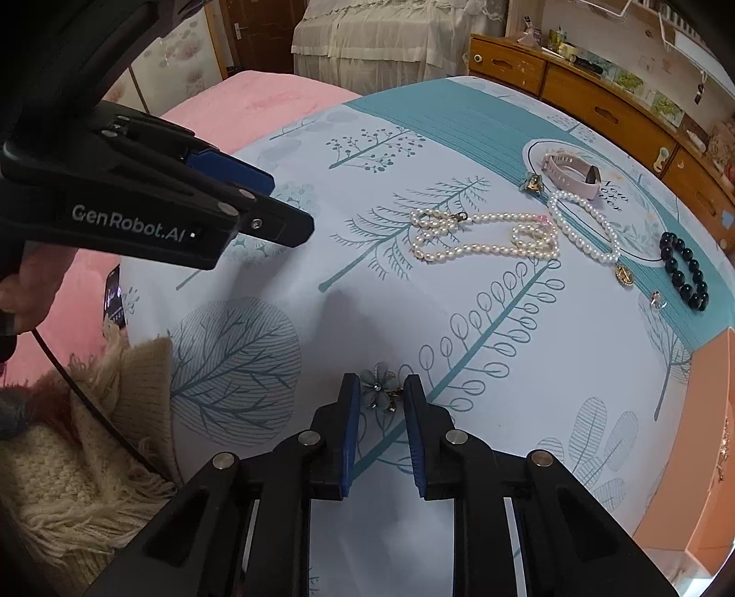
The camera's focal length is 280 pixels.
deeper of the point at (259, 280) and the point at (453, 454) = point at (259, 280)
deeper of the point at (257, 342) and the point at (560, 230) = point at (560, 230)
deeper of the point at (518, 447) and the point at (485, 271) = point at (485, 271)
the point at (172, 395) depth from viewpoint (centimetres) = 13
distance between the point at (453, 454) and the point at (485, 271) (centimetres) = 12
